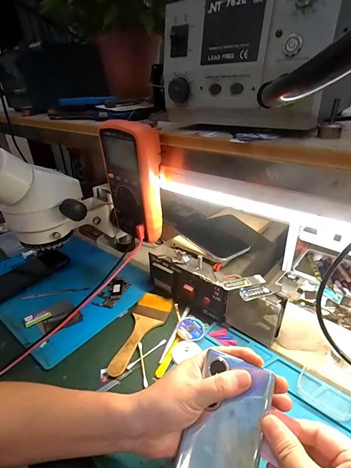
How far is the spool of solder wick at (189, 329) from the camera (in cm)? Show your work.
Opposite edges: (176, 329), (205, 329)
Actual size across the view ≈ 4.6 cm
Size in pixels = 205 - 176 = 29 px
Focal length ≈ 270 px
Distance = focal length * actual size / size in pixels = 270 * 4.6 / 29 = 42.8 cm
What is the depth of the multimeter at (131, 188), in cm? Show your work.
Opposite edges: (130, 121), (133, 237)
Actual size across the view ≈ 17.6 cm
Size in pixels = sqrt((133 - 130)^2 + (237 - 121)^2) = 116 px
Distance = focal length * actual size / size in pixels = 270 * 17.6 / 116 = 41.0 cm
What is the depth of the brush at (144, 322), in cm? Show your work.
Opposite edges: (156, 294), (114, 378)
Actual size across the view ≈ 15.4 cm
Size in pixels = sqrt((156 - 114)^2 + (378 - 294)^2) = 94 px
Distance = focal length * actual size / size in pixels = 270 * 15.4 / 94 = 44.2 cm
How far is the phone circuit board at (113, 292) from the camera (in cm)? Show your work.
Opposite edges: (122, 277), (96, 306)
Actual size across the view ≈ 7.5 cm
Size in pixels = sqrt((122 - 96)^2 + (306 - 277)^2) = 39 px
Distance = focal length * actual size / size in pixels = 270 * 7.5 / 39 = 51.9 cm
